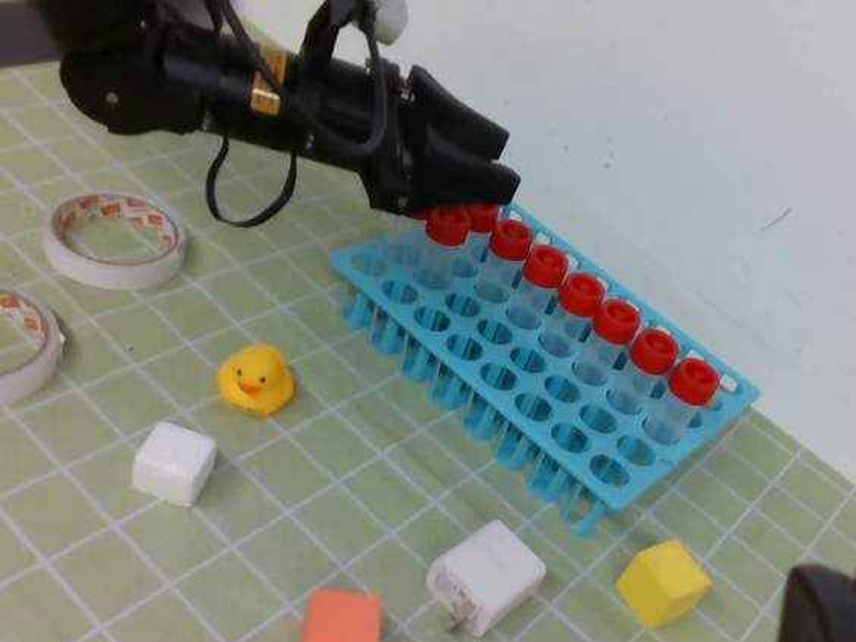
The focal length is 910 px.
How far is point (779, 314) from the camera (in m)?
0.72
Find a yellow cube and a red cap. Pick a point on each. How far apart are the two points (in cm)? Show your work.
Yellow cube: pixel (662, 583), depth ≈ 54.2 cm
Red cap: pixel (692, 383), depth ≈ 57.4 cm
Gap across the image ≈ 12.1 cm
Depth gap = 57.4 - 54.2 = 3.2 cm
Distance = sqrt(gap across the image^2 + depth gap^2) = sqrt(12.1^2 + 3.2^2) = 12.5 cm
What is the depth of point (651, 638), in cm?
55.6
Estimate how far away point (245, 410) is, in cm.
59.0
